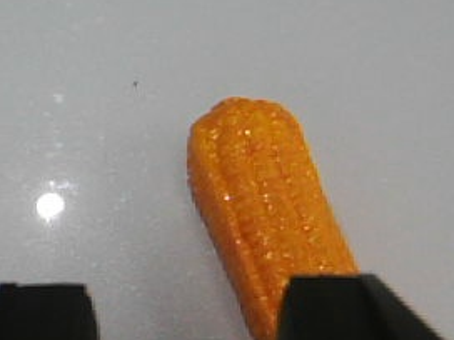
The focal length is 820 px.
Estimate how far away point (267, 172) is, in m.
0.29
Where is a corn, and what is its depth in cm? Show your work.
Pixel: (252, 177)
Opposite edges: (217, 246), (326, 201)
Apparent span = √((326 − 217)² + (246 − 201)²) = 118 px
Physical span ≈ 4.2 cm
Depth = focal length × physical span ÷ apparent span = 820 × 4.2 ÷ 118 = 29.2 cm
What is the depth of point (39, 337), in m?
0.10
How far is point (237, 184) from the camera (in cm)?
28.8
